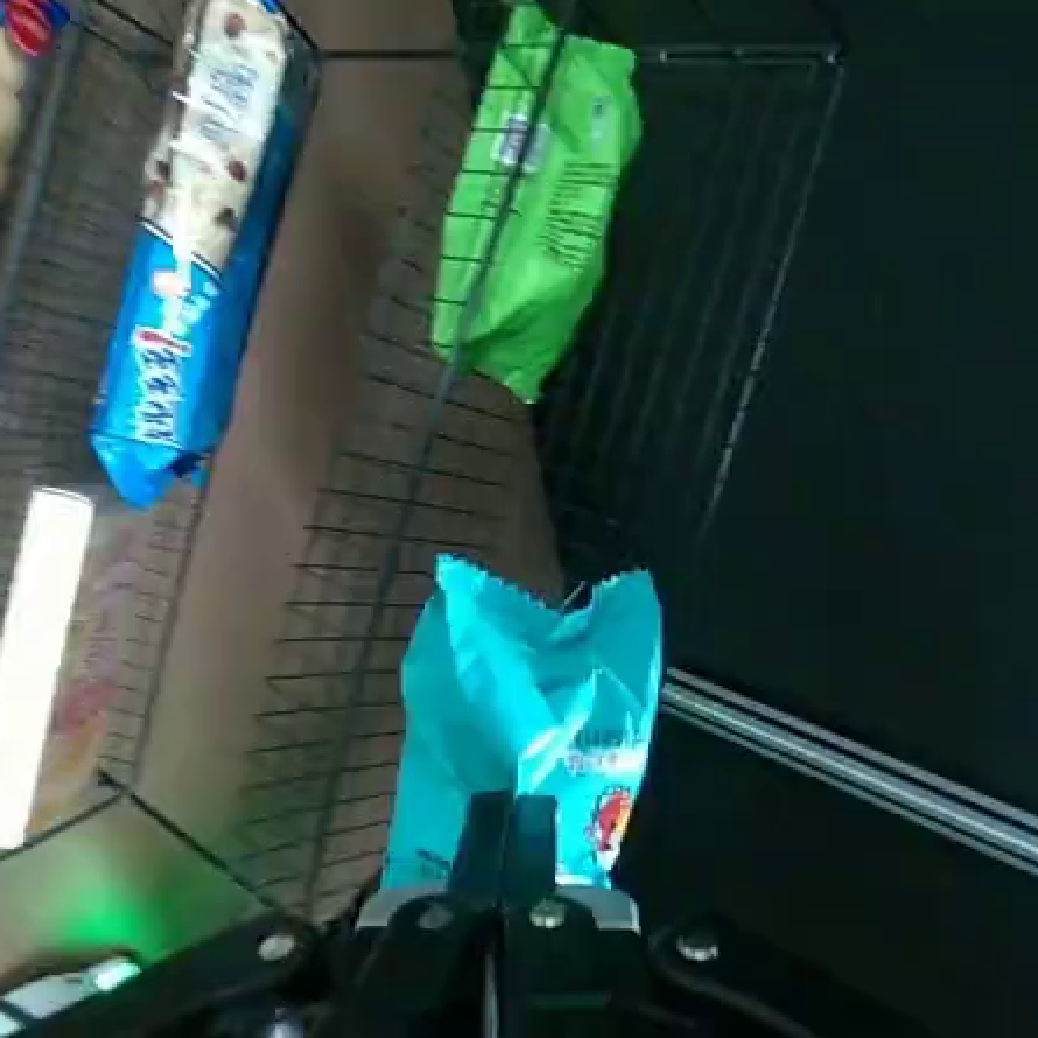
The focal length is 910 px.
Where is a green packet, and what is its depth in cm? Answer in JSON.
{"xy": [542, 283], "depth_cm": 28.6}
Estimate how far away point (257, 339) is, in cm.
65.7
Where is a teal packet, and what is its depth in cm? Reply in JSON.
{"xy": [530, 700], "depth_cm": 15.6}
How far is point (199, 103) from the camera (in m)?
0.376
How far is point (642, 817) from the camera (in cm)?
107.2
